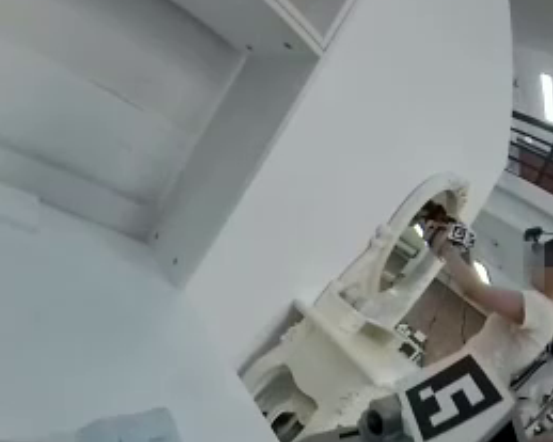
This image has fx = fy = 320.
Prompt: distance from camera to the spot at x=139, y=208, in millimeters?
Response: approximately 728 millimeters

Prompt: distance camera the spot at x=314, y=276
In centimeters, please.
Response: approximately 129 centimeters

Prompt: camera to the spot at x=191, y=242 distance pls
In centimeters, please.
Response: approximately 65 centimeters

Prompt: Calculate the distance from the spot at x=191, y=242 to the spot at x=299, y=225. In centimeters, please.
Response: approximately 52 centimeters

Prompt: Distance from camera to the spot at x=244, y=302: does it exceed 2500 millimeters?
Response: no

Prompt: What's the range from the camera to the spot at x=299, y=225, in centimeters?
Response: approximately 111 centimeters

